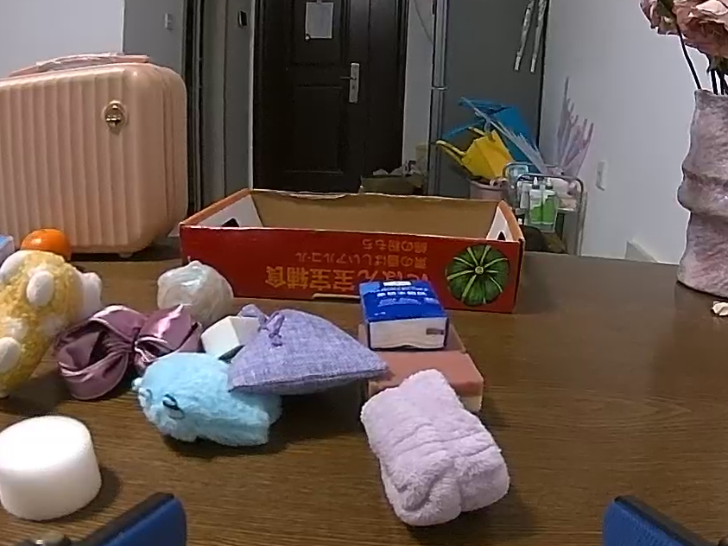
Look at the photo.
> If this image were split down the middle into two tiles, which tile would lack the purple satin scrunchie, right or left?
right
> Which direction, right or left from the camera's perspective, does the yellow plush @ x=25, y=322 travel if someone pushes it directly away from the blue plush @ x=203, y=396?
left
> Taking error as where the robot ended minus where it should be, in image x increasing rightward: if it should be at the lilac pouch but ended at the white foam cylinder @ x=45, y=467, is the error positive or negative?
negative
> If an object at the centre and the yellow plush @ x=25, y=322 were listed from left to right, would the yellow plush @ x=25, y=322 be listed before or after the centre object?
before
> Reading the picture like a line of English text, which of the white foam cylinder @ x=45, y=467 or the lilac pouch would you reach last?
the lilac pouch
